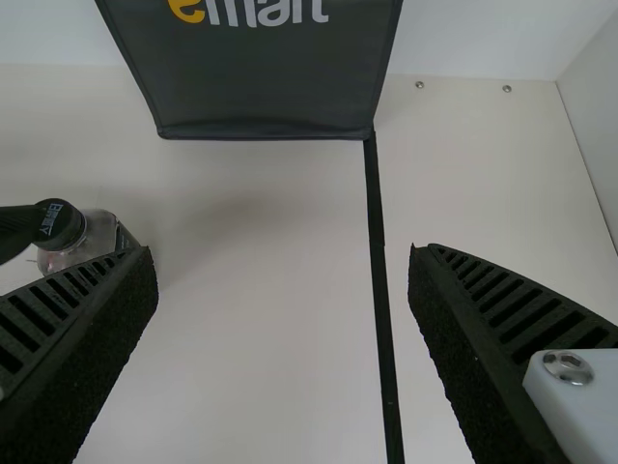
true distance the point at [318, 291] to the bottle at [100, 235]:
234 mm
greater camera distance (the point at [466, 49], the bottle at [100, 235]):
the point at [466, 49]
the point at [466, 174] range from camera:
526 mm
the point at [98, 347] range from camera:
82 mm
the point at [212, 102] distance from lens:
467 mm
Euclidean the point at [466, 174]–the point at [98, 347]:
528 mm
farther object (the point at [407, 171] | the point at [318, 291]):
the point at [407, 171]
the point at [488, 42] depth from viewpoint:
547 mm
